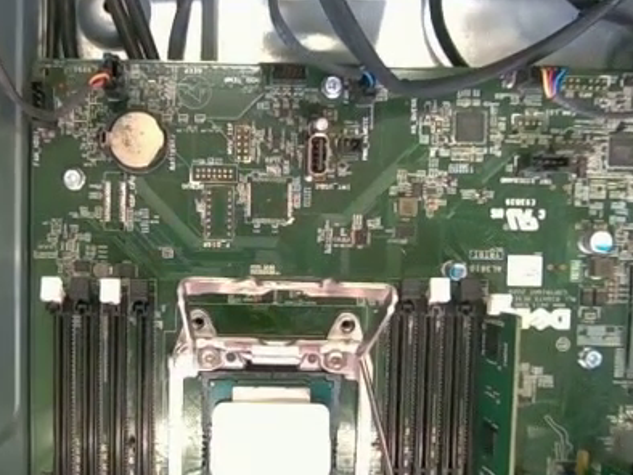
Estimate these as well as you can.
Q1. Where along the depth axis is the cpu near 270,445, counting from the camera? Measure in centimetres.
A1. That's 23.1 centimetres.

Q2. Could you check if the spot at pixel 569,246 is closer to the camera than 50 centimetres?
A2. Yep.

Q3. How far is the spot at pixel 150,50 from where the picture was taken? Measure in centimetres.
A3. It's roughly 24.9 centimetres from the lens.

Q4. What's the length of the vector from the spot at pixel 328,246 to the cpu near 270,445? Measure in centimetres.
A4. Around 7.8 centimetres, point to point.

